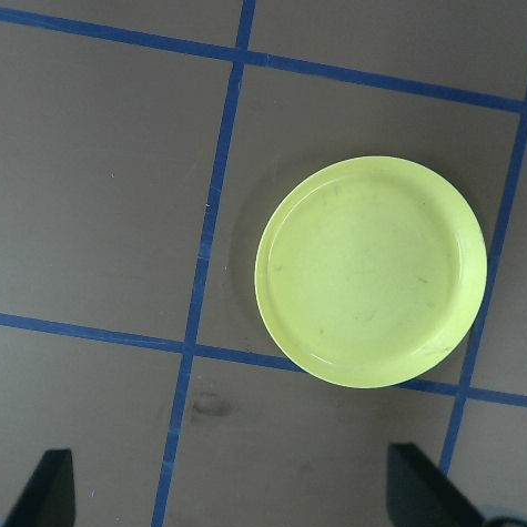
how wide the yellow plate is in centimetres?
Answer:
18 centimeters
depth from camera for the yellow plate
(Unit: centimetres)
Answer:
41 centimeters
